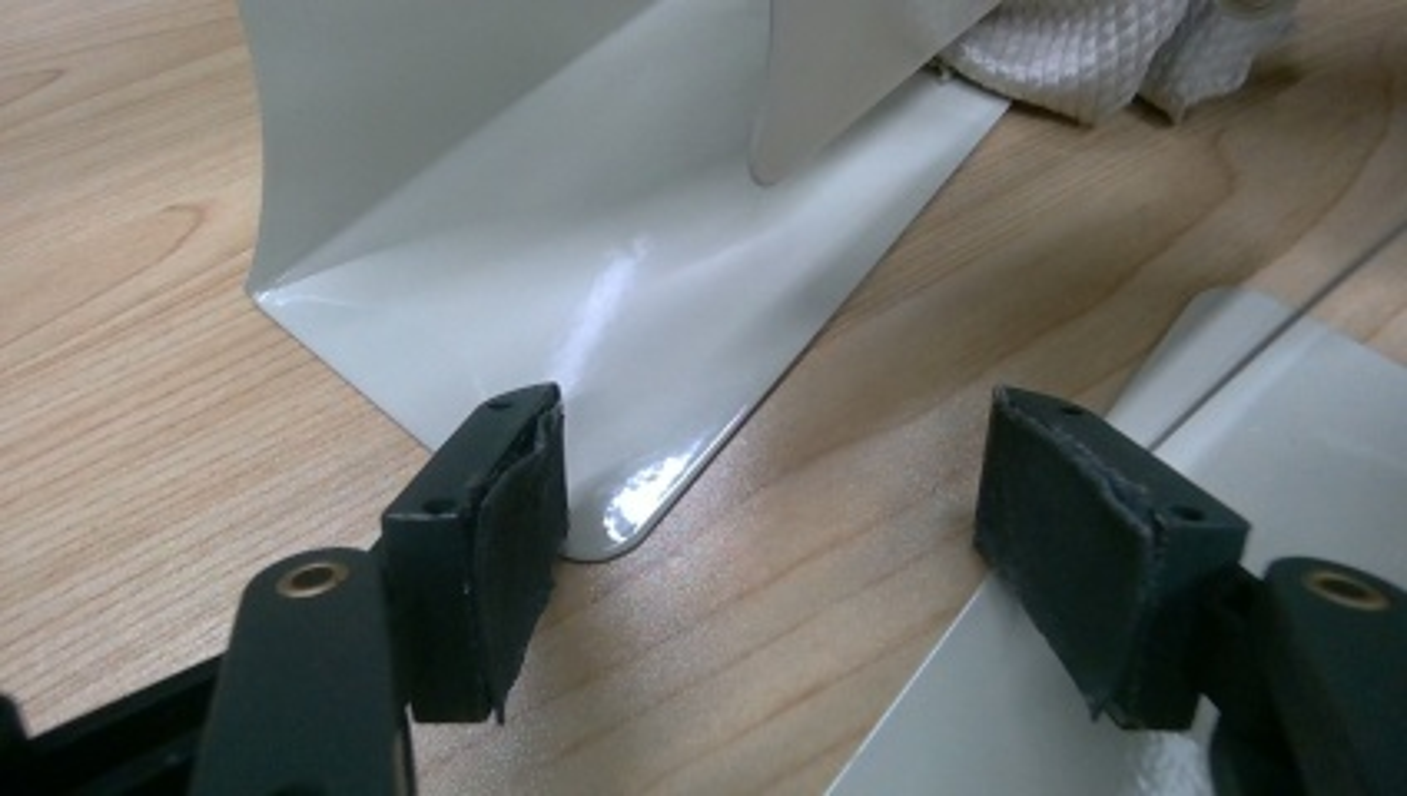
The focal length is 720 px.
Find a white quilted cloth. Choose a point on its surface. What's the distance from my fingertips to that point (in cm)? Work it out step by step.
Where the fingertips would meet: at (770, 440), depth ≈ 11.2 cm
White quilted cloth: at (1073, 58), depth ≈ 14.2 cm
Forward = object depth - fingertip depth = 14.2 - 11.2 = 3.0 cm
Right of the fingertips ≈ 6.3 cm
Down from the fingertips ≈ -7.4 cm
Total distance = √(forward² + right² + down²) = √(3.0² + 6.3² + (-7.4)²) = 10.2 cm
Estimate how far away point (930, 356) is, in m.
0.121
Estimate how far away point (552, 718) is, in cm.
9.3
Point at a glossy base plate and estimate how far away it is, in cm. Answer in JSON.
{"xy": [525, 233], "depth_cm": 13.6}
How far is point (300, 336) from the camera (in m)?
0.124
